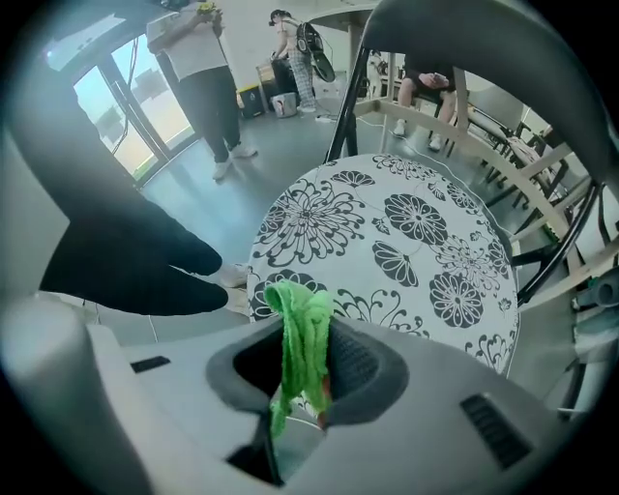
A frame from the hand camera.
excess range of the seat at pixel (415, 232) relative to the point at (412, 285)	3 centimetres
more remote of the point at (416, 213) and the point at (436, 302)	the point at (416, 213)
the point at (418, 311) z distance from camera	14 centimetres
